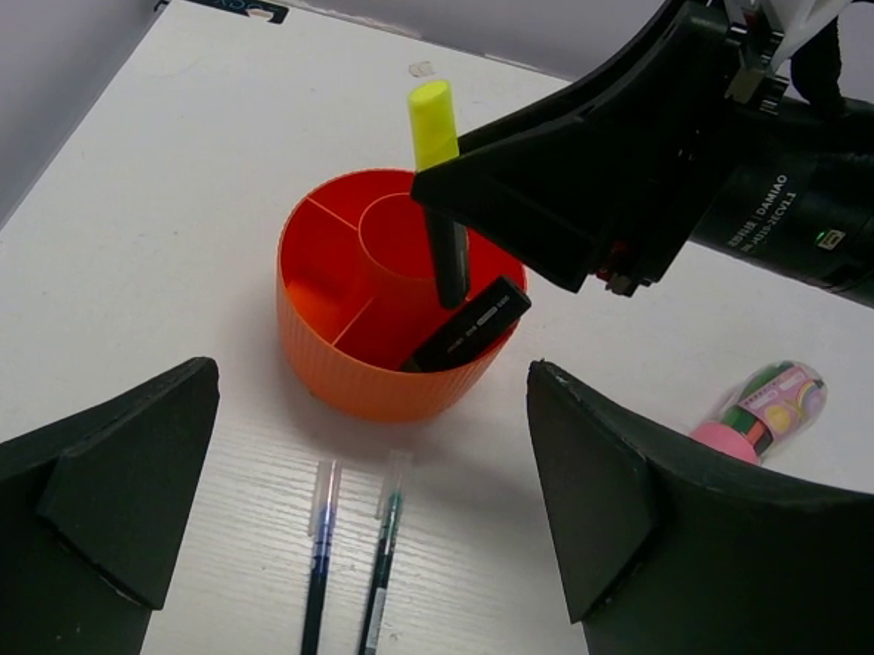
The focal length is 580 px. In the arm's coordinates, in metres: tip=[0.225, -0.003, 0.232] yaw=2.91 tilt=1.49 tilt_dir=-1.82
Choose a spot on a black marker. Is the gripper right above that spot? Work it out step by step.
Black marker: at (465, 328)
Where the gripper would land: (302, 553)
Error right in the picture ≈ 0.073 m
Error up in the picture ≈ 0.103 m
Picture right, in the arm's axes = (cos(yaw), sin(yaw)) = (cos(2.91), sin(2.91)) = (-0.973, 0.230)
Picture up, in the arm's axes = (-sin(yaw), cos(yaw)) = (-0.230, -0.973)
Move = error right × picture right + error up × picture up = 0.073 × (-0.973, 0.230) + 0.103 × (-0.230, -0.973) = (-0.095, -0.083) m
Target = tip + move = (0.225, -0.003) + (-0.095, -0.083) = (0.130, -0.086) m
Length of the move = √((-0.095)² + (-0.083)²) = 0.126 m
Lined up (within 0.02 m)? 0.126 ≥ 0.02, so no
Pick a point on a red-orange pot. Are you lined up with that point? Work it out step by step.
Red-orange pot: at (321, 241)
Where the gripper would land: (302, 553)
Error right in the picture ≈ -0.011 m, after correcting for the viewing angle (in raw pixels, the point is right of the landing spot)
Error up in the picture ≈ 0.172 m
Picture right, in the arm's axes = (cos(yaw), sin(yaw)) = (cos(2.91), sin(2.91)) = (-0.973, 0.230)
Picture up, in the arm's axes = (-sin(yaw), cos(yaw)) = (-0.230, -0.973)
Move = error right × picture right + error up × picture up = -0.011 × (-0.973, 0.230) + 0.172 × (-0.230, -0.973) = (-0.029, -0.170) m
Target = tip + move = (0.225, -0.003) + (-0.029, -0.170) = (0.196, -0.173) m
Length of the move = √((-0.029)² + (-0.170)²) = 0.172 m
Lined up (within 0.02 m)? 0.172 ≥ 0.02, so no
